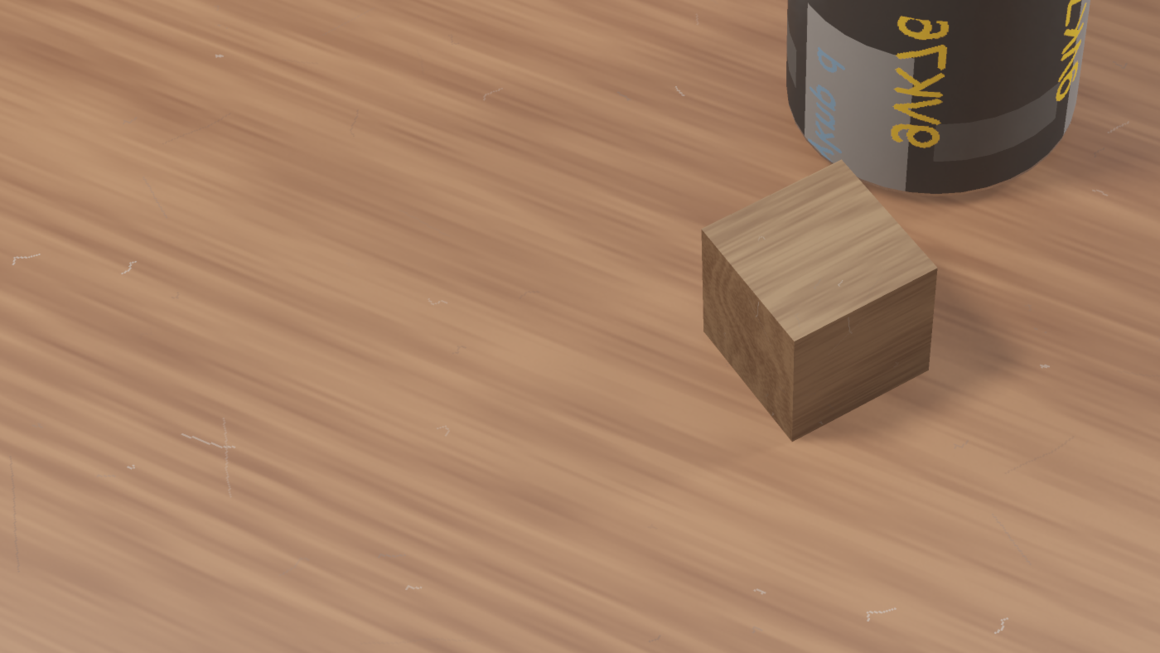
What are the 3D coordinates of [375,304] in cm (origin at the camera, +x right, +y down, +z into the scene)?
(-5.0, -0.5, 67.9)

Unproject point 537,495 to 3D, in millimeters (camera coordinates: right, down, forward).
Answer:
(-10, 39, 642)

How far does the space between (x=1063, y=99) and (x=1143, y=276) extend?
0.05 m

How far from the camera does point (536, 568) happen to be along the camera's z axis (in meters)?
0.63

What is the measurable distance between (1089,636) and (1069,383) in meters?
0.07

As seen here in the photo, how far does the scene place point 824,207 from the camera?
25.20 inches

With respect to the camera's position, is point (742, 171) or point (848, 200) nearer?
point (848, 200)

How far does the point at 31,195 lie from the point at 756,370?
0.20 metres

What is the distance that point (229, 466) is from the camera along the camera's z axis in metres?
0.65

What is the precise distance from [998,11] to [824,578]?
0.448 ft

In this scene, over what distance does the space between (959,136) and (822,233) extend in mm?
55

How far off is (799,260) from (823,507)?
0.06m

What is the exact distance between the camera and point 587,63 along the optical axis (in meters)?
0.72

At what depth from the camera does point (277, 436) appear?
2.152 ft

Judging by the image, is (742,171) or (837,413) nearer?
(837,413)

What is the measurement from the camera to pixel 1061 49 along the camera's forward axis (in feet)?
2.17

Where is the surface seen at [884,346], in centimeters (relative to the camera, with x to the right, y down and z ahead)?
(7.1, 0.5, 64.0)

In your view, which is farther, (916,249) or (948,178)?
(948,178)

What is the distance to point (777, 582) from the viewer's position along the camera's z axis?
624mm

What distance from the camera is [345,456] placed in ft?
2.14

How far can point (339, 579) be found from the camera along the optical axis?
0.63m
